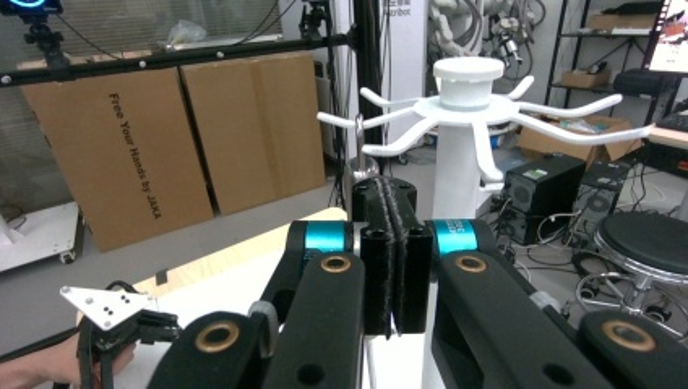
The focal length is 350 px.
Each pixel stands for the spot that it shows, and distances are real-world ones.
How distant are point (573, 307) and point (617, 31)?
2.194m

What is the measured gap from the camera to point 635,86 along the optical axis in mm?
2396

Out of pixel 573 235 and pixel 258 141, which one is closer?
pixel 573 235

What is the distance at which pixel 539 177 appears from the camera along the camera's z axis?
5.325 feet

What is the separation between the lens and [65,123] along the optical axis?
65.33 inches

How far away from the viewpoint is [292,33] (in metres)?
2.375

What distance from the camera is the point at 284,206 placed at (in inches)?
90.37

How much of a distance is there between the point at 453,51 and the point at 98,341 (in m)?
2.886

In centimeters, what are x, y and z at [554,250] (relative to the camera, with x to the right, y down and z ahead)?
(102.2, 27.8, 170.8)

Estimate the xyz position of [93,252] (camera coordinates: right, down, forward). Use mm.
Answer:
(-1438, 336, 2004)

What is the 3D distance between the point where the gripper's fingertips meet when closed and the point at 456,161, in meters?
0.051

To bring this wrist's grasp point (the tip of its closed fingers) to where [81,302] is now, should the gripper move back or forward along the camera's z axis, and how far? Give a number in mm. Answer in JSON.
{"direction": "forward", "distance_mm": 281}

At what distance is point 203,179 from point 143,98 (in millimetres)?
543

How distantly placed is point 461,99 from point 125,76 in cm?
202.2

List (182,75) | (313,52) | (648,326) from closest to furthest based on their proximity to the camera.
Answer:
(648,326)
(182,75)
(313,52)

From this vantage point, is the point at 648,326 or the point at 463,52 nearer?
the point at 648,326

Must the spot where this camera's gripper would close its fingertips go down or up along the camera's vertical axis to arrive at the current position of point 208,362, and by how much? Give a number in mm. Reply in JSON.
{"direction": "down", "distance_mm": 17}

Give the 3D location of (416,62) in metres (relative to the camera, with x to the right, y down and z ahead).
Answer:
(0.520, -0.952, 2.552)

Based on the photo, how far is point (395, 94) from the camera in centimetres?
256.1

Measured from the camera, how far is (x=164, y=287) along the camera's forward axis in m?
0.714

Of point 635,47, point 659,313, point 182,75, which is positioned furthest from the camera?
point 635,47

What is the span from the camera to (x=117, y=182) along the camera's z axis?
186.8cm

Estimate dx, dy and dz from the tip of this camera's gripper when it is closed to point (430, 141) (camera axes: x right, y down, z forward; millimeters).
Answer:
(750, -462, 2989)

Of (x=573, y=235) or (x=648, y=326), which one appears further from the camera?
(x=573, y=235)

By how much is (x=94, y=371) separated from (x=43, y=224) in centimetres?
234.9

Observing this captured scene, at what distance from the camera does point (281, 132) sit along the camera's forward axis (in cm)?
221.5

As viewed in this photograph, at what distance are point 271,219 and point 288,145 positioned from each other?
49.1cm
